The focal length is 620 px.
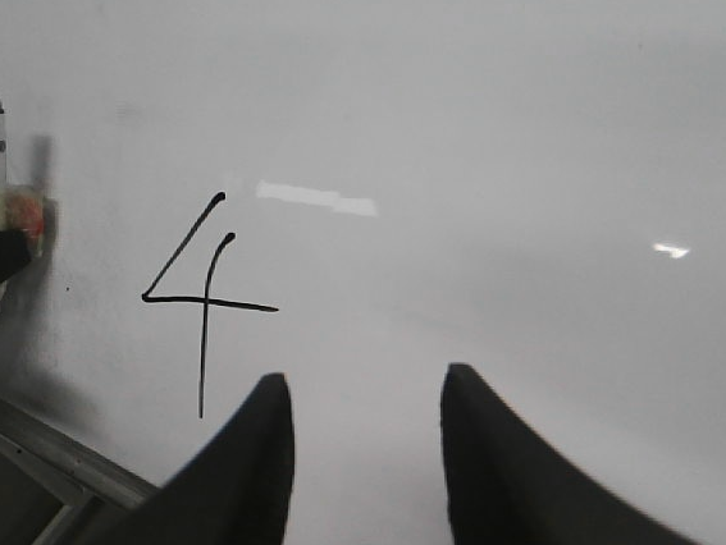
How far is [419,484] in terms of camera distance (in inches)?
10.28

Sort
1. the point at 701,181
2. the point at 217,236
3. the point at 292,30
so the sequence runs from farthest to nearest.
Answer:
the point at 217,236 > the point at 292,30 > the point at 701,181

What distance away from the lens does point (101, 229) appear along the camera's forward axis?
1.160ft

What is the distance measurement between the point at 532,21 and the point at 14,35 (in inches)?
12.40

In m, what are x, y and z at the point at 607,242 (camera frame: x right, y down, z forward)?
(0.083, -0.010, 0.212)

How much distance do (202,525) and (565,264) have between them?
177 mm

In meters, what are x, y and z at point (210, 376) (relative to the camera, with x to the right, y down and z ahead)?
(-0.077, 0.052, 0.320)

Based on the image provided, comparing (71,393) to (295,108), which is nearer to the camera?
(295,108)

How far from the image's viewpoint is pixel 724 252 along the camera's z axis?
19.4cm

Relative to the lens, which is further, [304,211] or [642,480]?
[304,211]

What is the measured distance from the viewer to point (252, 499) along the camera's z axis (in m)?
0.082

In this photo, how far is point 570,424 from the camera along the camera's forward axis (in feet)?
0.740

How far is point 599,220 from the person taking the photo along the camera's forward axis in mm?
212

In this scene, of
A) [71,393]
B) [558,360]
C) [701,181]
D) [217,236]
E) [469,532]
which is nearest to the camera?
[469,532]

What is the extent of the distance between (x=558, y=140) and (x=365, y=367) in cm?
12.2

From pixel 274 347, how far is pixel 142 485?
129 mm

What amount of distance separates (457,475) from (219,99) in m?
0.241

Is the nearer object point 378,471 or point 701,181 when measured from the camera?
point 701,181

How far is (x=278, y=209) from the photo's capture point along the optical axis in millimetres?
286

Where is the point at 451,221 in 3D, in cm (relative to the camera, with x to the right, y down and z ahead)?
(3.4, -2.0, 24.1)

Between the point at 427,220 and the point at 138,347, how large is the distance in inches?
7.42

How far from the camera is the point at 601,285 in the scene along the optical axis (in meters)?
0.215

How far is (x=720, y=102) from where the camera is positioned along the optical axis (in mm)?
190
